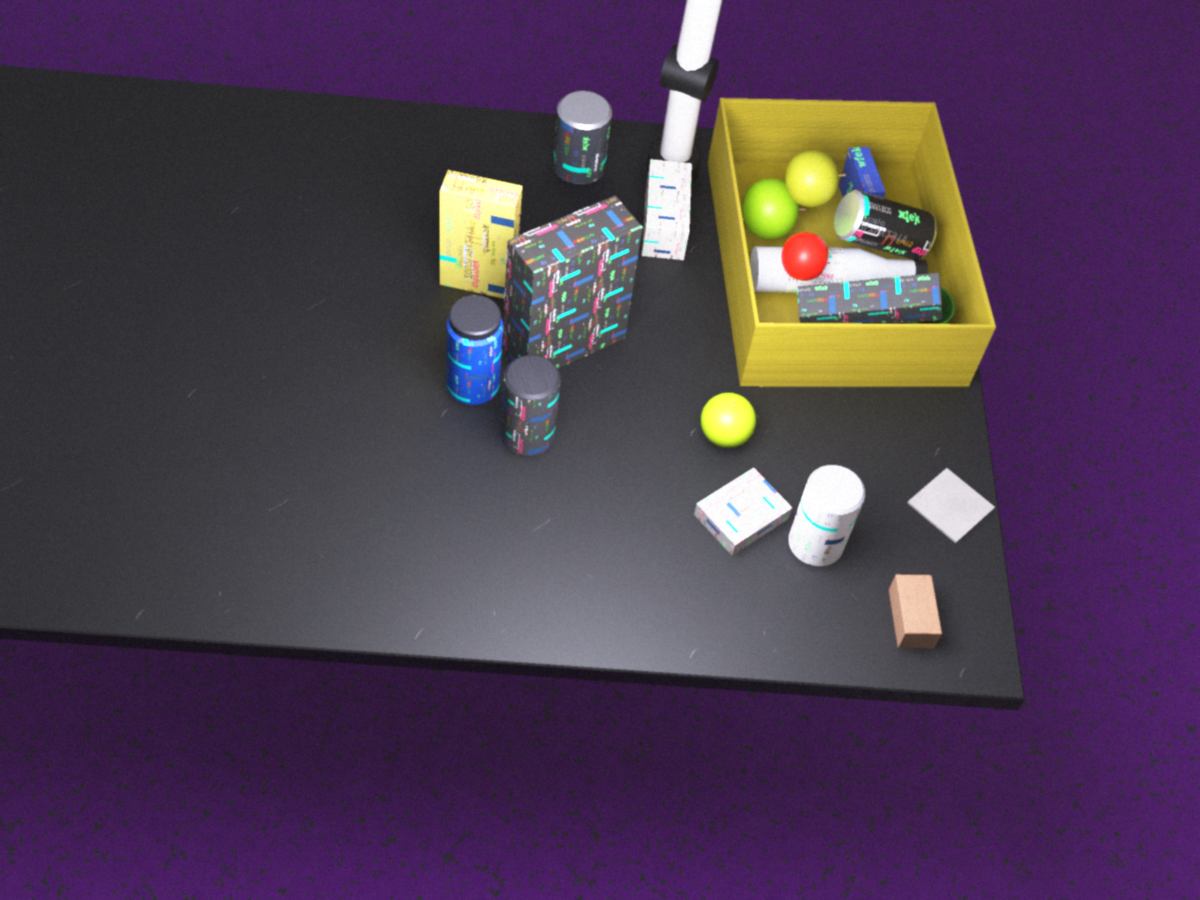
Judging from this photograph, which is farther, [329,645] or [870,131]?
[870,131]

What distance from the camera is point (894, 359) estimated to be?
1.954m

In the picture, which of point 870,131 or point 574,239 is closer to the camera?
point 574,239

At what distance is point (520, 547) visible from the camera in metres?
1.813

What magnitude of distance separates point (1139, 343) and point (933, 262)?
1017 millimetres

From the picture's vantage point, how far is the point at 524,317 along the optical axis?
186.3 cm

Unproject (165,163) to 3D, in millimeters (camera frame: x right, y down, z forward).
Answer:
(-591, -390, 2117)

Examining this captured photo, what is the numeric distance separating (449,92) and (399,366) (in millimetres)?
1405

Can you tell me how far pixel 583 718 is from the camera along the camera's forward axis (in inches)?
95.20

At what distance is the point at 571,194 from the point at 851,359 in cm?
47.2

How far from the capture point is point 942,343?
1934 millimetres

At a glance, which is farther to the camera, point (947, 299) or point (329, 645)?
point (947, 299)

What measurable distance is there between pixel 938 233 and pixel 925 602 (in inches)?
23.10

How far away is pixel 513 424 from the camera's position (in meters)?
1.840

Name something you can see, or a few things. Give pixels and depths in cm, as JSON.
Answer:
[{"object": "box", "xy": [915, 611], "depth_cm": 176.6}]

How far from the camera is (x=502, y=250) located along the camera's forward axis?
195.6 cm

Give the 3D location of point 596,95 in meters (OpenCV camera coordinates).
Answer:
(-0.005, -0.480, 2.107)

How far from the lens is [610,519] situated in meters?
1.846
